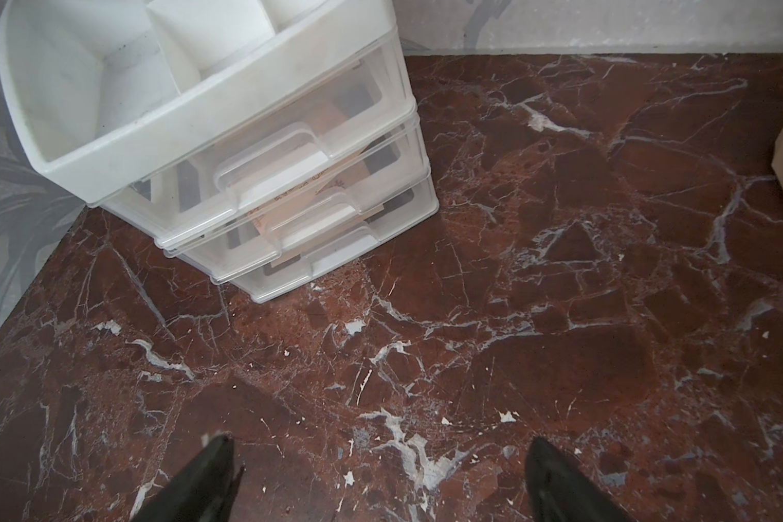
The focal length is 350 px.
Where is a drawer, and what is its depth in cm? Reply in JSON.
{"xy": [180, 202], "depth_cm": 26.3}
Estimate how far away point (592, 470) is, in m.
0.255
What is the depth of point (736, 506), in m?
0.227
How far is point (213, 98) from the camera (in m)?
0.207
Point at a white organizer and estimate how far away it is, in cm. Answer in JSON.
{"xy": [413, 204], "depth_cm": 36.1}
